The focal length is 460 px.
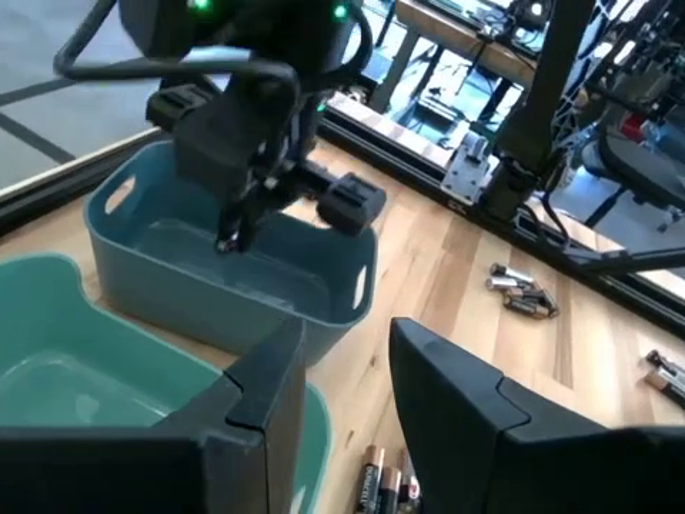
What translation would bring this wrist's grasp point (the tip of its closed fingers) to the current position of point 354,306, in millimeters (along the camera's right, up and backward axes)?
(8, -21, -278)

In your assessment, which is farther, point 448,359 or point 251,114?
point 251,114

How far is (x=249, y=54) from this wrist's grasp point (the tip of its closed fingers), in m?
0.201

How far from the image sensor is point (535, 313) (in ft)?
1.748

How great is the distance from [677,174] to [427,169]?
202.8 centimetres

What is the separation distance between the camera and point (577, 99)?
528 mm

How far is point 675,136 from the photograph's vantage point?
91.00 inches

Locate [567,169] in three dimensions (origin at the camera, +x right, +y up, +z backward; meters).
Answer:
(0.272, 0.107, -0.582)

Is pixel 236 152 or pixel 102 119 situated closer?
pixel 236 152

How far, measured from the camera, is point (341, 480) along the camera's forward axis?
12.13 inches

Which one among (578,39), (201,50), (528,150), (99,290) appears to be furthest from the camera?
(528,150)

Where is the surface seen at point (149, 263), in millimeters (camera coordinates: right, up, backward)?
(-124, -4, -287)

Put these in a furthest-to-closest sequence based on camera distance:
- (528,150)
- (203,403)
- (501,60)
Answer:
1. (501,60)
2. (528,150)
3. (203,403)

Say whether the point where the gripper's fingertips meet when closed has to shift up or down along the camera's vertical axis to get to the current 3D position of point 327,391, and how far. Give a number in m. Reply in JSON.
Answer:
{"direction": "down", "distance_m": 0.084}

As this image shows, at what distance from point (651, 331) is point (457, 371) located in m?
0.660

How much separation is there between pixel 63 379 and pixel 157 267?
93mm

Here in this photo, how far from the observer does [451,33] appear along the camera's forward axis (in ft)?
5.978

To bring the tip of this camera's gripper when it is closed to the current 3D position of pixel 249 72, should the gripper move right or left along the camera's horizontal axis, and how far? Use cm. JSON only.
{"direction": "left", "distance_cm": 5.3}

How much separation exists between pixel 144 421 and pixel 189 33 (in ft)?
0.746

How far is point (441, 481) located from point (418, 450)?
10mm

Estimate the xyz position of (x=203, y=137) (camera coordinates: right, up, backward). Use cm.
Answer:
(-7.7, 6.6, -25.1)

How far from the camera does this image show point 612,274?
64.6 cm

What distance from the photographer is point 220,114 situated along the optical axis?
0.261m

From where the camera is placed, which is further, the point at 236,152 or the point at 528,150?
the point at 528,150

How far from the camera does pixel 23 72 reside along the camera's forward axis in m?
2.005

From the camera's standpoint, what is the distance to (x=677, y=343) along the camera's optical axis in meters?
0.620

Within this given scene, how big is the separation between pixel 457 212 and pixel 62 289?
510mm
